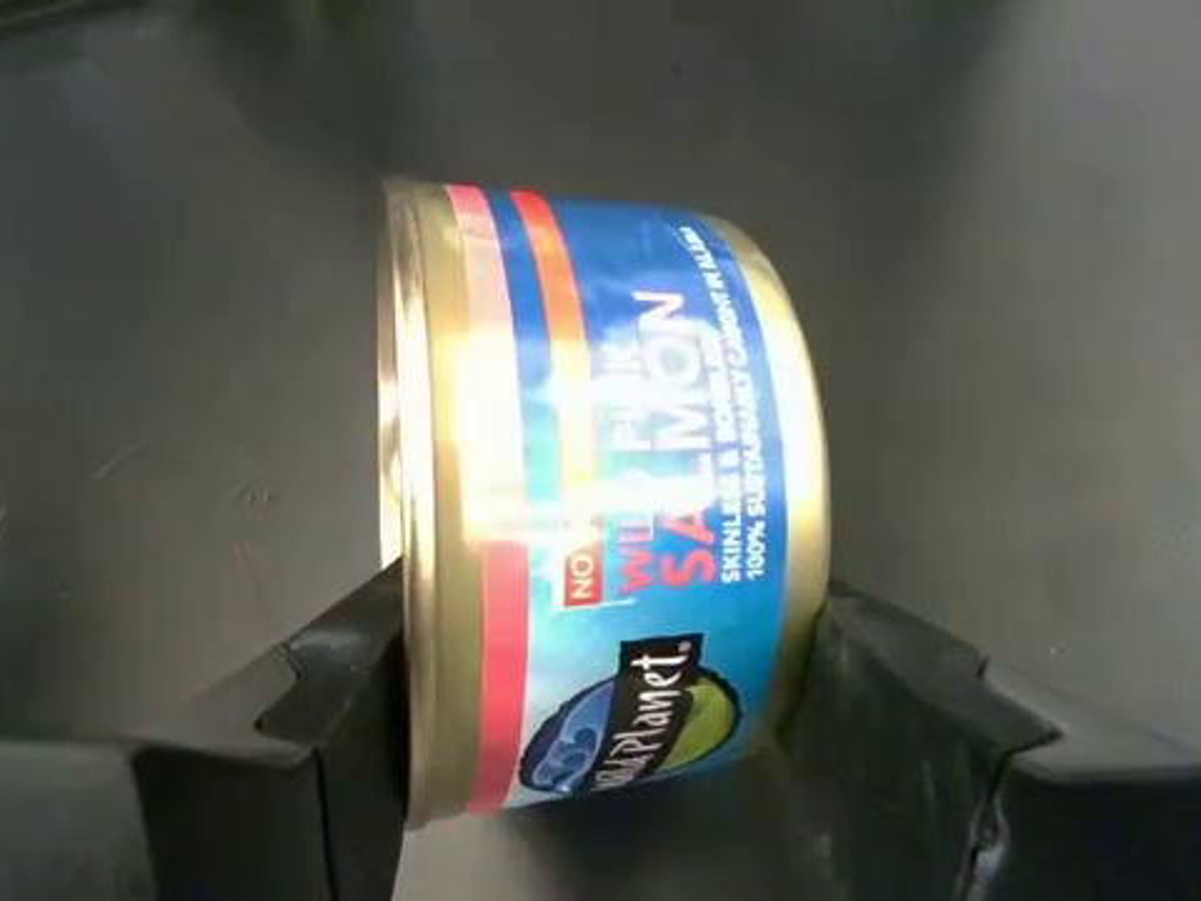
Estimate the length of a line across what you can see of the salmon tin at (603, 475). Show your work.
True span: about 6.8 cm
Edges: (588, 200), (620, 787)
Span in the image = sqrt((620 - 588)^2 + (787 - 200)^2) = 588 px
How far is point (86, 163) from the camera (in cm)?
31.4
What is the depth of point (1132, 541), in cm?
15.4
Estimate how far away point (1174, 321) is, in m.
0.177
